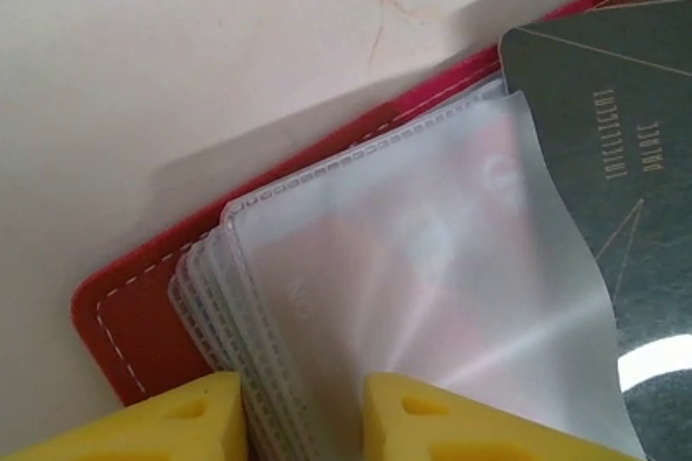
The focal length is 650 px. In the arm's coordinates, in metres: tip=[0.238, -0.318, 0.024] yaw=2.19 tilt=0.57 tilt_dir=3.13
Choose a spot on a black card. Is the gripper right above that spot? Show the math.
Black card: at (676, 104)
Spot straight below the gripper: (304, 406)
Offset right in the image ≈ 0.058 m
Offset up in the image ≈ 0.043 m
Image right, in the arm's axes = (cos(yaw), sin(yaw)) = (cos(2.19), sin(2.19)) = (-0.580, 0.814)
Image up, in the arm's axes = (-sin(yaw), cos(yaw)) = (-0.814, -0.580)
Move = offset right × image right + offset up × image up = 0.058 × (-0.580, 0.814) + 0.043 × (-0.814, -0.580) = (-0.069, 0.022) m
Target = tip + move = (0.238, -0.318) + (-0.069, 0.022) = (0.169, -0.296) m
Distance to move = √((-0.069)² + 0.022²) = 0.072 m
Lined up (within 0.02 m)? 0.072 ≥ 0.02, so no
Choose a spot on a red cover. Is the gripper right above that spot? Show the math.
Red cover: at (126, 321)
Spot straight below the gripper: (304, 406)
Offset right in the image ≈ -0.024 m
Offset up in the image ≈ 0.013 m
Image right, in the arm's axes = (cos(yaw), sin(yaw)) = (cos(2.19), sin(2.19)) = (-0.580, 0.814)
Image up, in the arm's axes = (-sin(yaw), cos(yaw)) = (-0.814, -0.580)
Move = offset right × image right + offset up × image up = -0.024 × (-0.580, 0.814) + 0.013 × (-0.814, -0.580) = (0.003, -0.027) m
Target = tip + move = (0.238, -0.318) + (0.003, -0.027) = (0.241, -0.345) m
Distance to move = √(0.003² + (-0.027)²) = 0.027 m
Lined up (within 0.02 m)? 0.027 ≥ 0.02, so no
